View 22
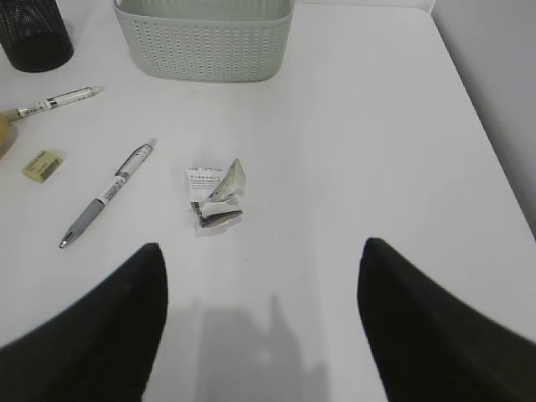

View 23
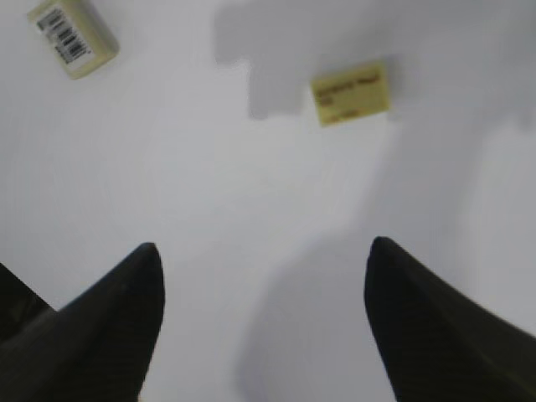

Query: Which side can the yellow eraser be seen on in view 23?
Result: right
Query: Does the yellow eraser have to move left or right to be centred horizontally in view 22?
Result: right
